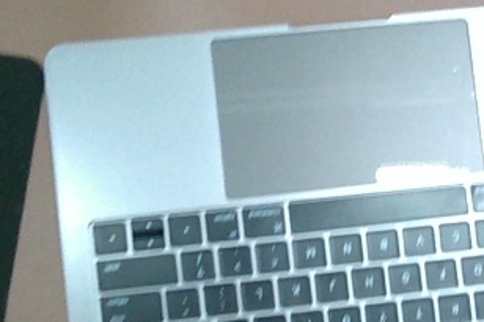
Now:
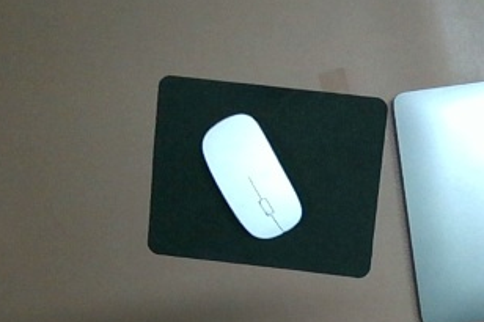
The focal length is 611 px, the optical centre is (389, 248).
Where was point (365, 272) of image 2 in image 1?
out of view
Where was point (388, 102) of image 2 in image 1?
[42, 64]
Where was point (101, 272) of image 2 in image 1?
out of view
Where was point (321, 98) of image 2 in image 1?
out of view
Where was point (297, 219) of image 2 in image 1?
out of view
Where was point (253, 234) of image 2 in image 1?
out of view
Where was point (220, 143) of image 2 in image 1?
out of view
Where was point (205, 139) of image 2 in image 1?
out of view
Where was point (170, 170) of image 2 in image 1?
out of view
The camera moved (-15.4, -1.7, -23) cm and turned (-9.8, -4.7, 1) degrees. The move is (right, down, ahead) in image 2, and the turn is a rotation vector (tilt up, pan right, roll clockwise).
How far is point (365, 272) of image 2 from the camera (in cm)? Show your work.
In image 1: out of view, so can't triangulate
Depth ~ 55.5 cm
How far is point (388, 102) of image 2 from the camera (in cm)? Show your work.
In image 1: (42, 64)
Lens distortion: small
With the camera's turn undone = (42, 64) rotated by (9.8, 4.7, -1) degrees = (81, -40)
Parallax in x = 81 - 388 = -307 px
Pixels from centre = 81 - 389 = -308 px
Depth = (focal length * move right - pixels from centre * move ahead) / parallax = (611 * (-15.4) - (-308) * (-23)) / (-307) = (-9409.4 - 7084) / (-307) = -16493.4 / (-307) = 53.7 cm
